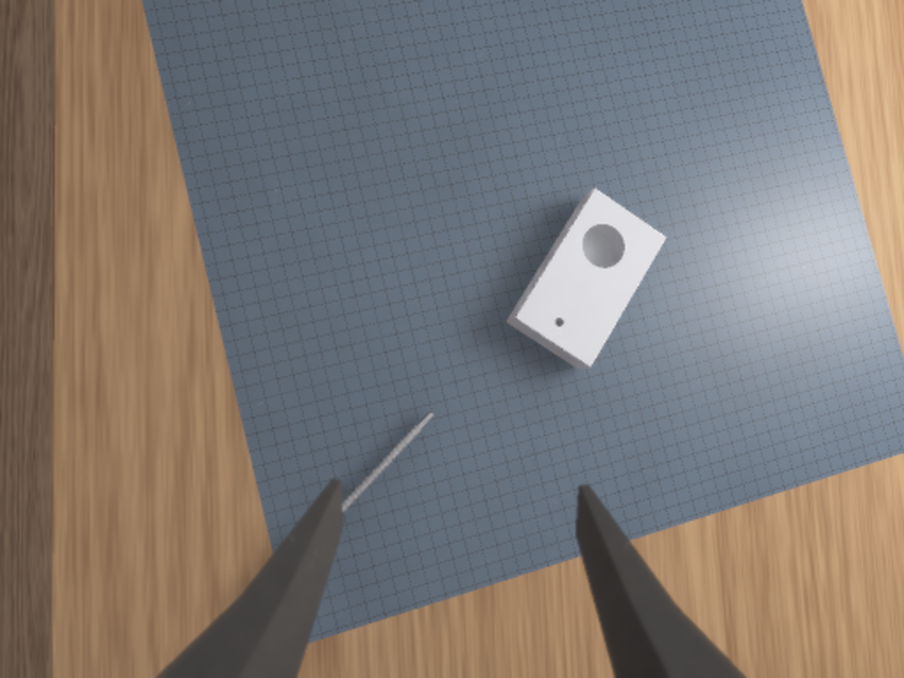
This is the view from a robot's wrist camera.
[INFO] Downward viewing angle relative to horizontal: 80 deg
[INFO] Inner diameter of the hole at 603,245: 1.0 inches
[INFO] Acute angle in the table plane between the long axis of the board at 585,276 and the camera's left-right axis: 58 deg
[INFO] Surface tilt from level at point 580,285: 0 deg
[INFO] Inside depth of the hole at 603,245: 0.5 inches
